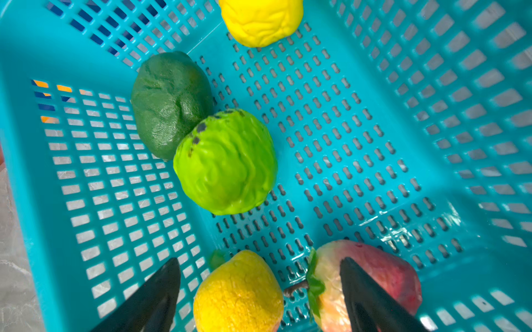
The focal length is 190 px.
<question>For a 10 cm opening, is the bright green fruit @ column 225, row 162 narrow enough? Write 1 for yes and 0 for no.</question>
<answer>1</answer>
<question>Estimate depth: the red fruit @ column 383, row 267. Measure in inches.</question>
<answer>It's roughly 4.3 in from the lens.</answer>
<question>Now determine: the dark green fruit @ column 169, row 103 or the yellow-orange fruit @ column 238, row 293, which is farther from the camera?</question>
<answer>The dark green fruit is more distant.</answer>
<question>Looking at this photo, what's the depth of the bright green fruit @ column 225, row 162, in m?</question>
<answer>0.120 m or so.</answer>
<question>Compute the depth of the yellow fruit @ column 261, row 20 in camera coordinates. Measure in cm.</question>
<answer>I'd say 13.5 cm.</answer>
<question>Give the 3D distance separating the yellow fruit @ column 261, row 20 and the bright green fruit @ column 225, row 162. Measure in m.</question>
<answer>I get 0.100 m.</answer>
